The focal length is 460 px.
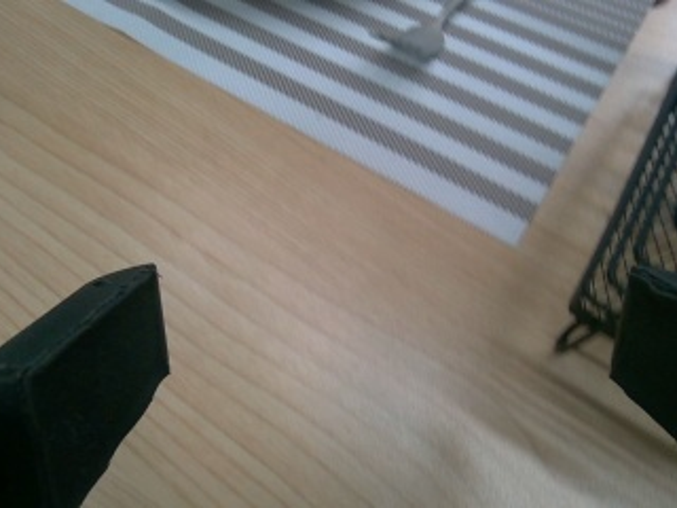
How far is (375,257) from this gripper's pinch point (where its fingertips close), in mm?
68

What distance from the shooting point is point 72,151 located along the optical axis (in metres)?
0.20

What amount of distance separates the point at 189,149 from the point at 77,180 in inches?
1.87

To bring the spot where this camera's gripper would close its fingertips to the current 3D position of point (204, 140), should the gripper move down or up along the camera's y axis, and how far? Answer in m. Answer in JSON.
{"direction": "up", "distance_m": 0.057}

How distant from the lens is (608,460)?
0.480 feet

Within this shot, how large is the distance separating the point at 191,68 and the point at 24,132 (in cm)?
8.0

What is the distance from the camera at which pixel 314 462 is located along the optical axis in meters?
0.14

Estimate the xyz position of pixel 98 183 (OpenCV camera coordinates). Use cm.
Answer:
(-10.0, -3.0, 19.3)

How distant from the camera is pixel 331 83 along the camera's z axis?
0.23 meters

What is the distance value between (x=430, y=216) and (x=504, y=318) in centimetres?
5.0

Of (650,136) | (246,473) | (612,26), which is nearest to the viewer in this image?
(246,473)

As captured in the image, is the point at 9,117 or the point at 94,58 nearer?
the point at 9,117

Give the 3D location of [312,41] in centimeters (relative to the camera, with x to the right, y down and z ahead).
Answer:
(-1.4, -11.2, 24.3)

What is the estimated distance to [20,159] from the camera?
19.8cm

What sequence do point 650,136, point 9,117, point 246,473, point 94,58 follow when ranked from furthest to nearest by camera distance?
point 94,58 → point 9,117 → point 650,136 → point 246,473

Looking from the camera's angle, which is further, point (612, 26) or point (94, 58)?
point (612, 26)

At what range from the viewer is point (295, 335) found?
16.4 centimetres

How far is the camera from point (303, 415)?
15.0 cm

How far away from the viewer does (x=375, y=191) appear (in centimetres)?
19.5

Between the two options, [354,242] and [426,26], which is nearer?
[354,242]

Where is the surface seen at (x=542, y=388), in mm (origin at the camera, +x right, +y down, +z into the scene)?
(70, 46, 157)

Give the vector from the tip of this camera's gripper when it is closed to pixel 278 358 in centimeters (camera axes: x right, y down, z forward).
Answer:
(-3.1, 3.0, 4.7)

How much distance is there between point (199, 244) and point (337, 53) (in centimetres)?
12.7

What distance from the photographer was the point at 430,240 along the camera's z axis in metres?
0.18

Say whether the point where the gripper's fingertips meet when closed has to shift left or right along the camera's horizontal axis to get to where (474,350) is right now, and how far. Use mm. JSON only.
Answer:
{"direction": "right", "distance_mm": 38}

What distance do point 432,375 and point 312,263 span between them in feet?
0.20

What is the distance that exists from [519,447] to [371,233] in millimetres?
92
